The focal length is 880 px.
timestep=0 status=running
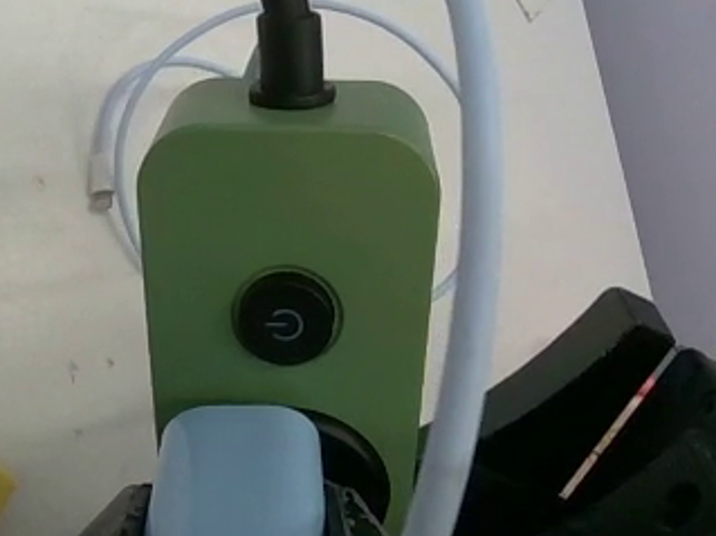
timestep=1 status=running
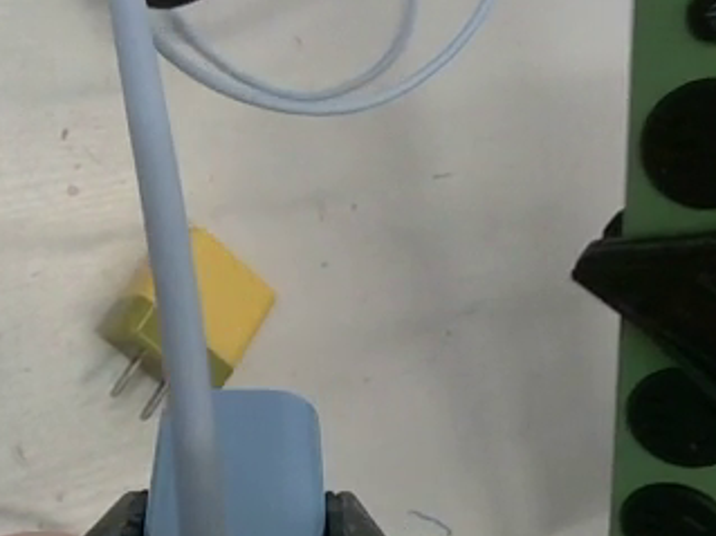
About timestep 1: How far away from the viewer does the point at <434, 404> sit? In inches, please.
14.3
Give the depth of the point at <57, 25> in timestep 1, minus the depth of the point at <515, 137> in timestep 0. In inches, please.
-9.8
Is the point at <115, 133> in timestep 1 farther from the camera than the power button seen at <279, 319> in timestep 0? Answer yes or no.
Yes.
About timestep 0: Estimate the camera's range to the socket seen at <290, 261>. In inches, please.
5.2
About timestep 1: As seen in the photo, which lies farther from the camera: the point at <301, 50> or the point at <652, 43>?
point at <301, 50>
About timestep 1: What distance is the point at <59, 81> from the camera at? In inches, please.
11.4
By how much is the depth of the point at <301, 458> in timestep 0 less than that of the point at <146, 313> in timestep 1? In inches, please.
5.6
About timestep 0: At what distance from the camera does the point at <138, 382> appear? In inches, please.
12.0
